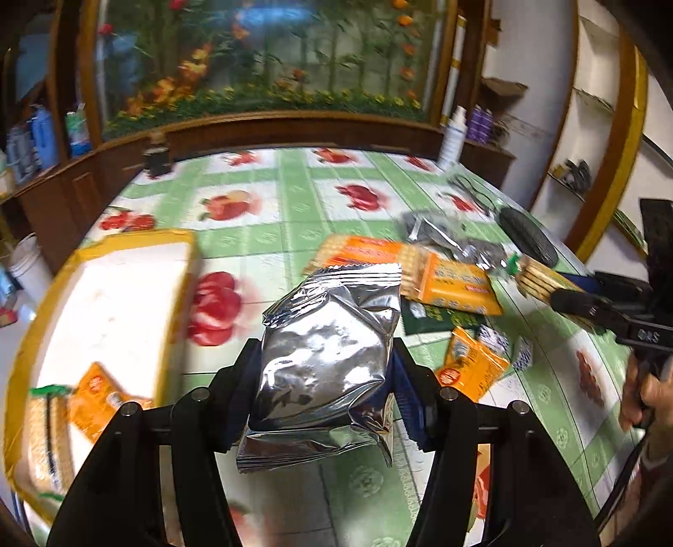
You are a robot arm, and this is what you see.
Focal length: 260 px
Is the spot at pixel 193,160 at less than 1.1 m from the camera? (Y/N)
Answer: Y
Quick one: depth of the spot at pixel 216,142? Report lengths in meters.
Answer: 1.00 m
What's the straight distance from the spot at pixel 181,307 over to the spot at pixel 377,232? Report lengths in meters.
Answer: 0.25 m
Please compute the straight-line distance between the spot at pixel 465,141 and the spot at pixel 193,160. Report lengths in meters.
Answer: 1.35 m
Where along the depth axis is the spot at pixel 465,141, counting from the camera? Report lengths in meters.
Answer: 1.14 m
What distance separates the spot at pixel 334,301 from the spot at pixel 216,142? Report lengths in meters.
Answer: 1.20 m
